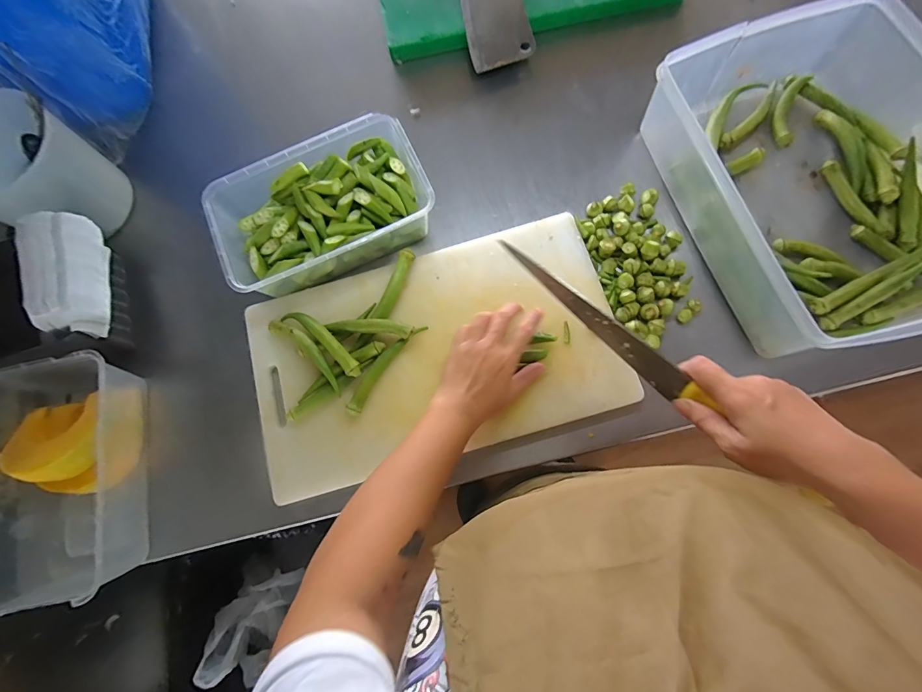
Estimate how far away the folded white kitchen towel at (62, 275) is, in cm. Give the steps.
Opposite edges: (62, 212), (62, 330)
True size: about 13.4 cm
Size in pixels = 330 - 212 = 118 px
Focal length: about 410 px
Depth = focal length * true size / size in pixels = 410 * 13.4 / 118 = 46.6 cm
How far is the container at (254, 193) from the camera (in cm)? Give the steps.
Opposite edges: (217, 256), (423, 167)
True size: about 27.8 cm
Size in pixels = sqrt((423 - 217)^2 + (256 - 167)^2) = 224 px
Depth = focal length * true size / size in pixels = 410 * 27.8 / 224 = 50.9 cm
